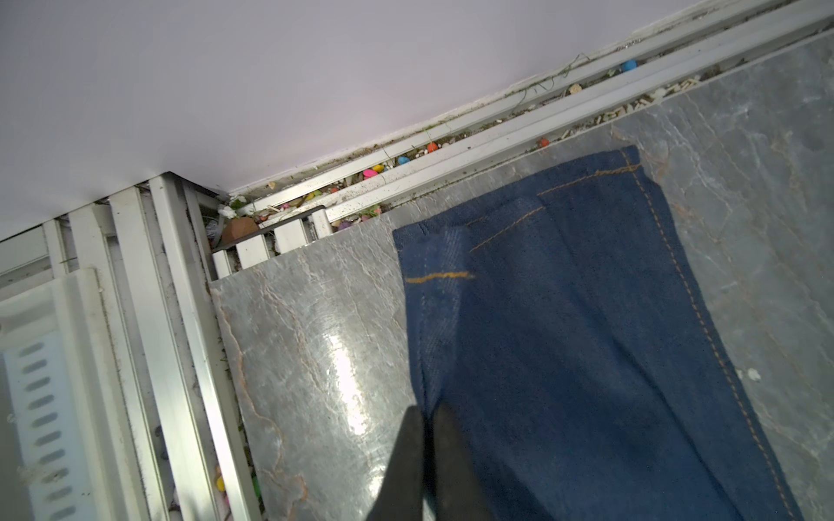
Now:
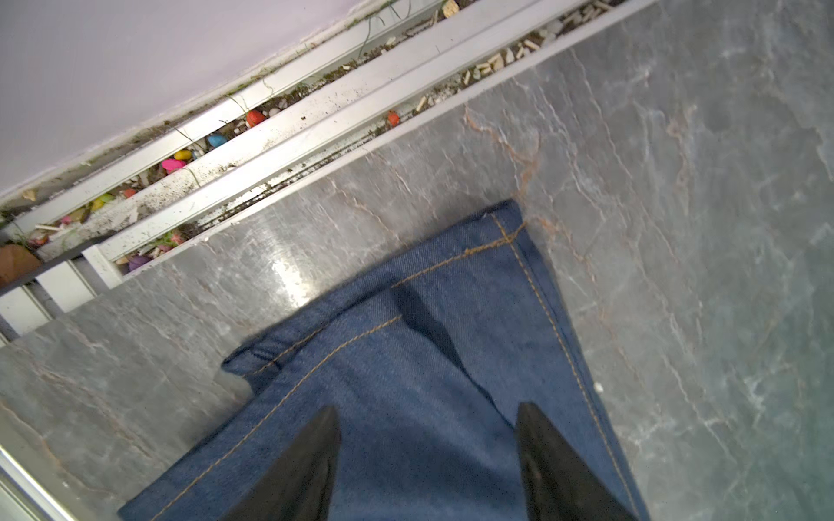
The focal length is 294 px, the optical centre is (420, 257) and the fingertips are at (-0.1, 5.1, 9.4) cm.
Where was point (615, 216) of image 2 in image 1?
[740, 208]
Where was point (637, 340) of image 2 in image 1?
[785, 325]
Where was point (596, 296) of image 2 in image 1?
[735, 276]
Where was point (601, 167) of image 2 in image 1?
[721, 170]
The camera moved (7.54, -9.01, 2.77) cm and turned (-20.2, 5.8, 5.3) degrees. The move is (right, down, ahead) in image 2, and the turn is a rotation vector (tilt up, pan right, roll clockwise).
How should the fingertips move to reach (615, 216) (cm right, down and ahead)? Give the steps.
Match in image 1: (740, 208)
Lens distortion: small
Corrected for the turn = (740, 208) rotated by (20.2, -5.8, -5.3) degrees = (710, 70)
Shift in y = 70 − 216 = -146 px
Pixels from centre = 70 − 257 = -187 px
Depth = (focal length × move down − pixels from centre × move ahead) / shift = (294 × (-9.01) − (-187) × 2.77) / (-146) = (-2648.94 − (-517.99)) / (-146) = -2130.95 / (-146) = 14.6 cm
Right of the camera = (x − centre x) × depth / focal length = (615 − 420) × 14.6 / 294 = 9.7 cm
Down from the camera = (y − centre y) × depth / focal length = (216 − 257) × 14.6 / 294 = -2.0 cm
From the fingertips = (right, down, depth) − fingertips = (9.7, -2.0, 14.6) − (-0.1, 5.1, 9.4) = (9.8, -7.1, 5.2) cm
Between the fingers? no
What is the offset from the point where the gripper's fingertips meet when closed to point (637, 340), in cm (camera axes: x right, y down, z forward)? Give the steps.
Match in image 1: (785, 325)
Lens distortion: small
Corrected for the turn = (785, 325) rotated by (20.2, -5.8, -5.3) degrees = (718, 189)
Shift in y = 189 − 340 = -151 px
Pixels from centre = 189 − 257 = -68 px
Depth = (focal length × move down − pixels from centre × move ahead) / shift = (294 × (-9.01) − (-68) × 2.77) / (-151) = (-2648.94 − (-188.36)) / (-151) = -2460.58 / (-151) = 16.3 cm
Right of the camera ≈ 12.0 cm
Down from the camera ≈ 4.3 cm
From the fingertips = (right, down, depth) − fingertips = (12.0, 4.3, 16.3) − (-0.1, 5.1, 9.4) = (12.1, -0.8, 6.9) cm
Between the fingers? no
